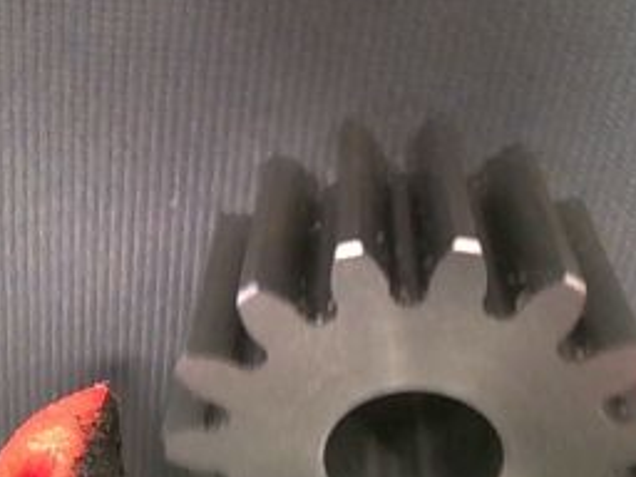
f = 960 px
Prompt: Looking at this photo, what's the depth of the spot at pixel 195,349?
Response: I'd say 7.8 cm.

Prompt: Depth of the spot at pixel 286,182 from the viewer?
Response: About 8.9 cm.

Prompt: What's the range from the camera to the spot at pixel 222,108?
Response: The depth is 9.0 cm.

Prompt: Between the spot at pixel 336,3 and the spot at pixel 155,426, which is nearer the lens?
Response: The spot at pixel 336,3 is closer.

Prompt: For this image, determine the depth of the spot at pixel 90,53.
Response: Approximately 8.8 cm.

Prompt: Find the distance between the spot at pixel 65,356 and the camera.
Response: 10.5 cm or so.

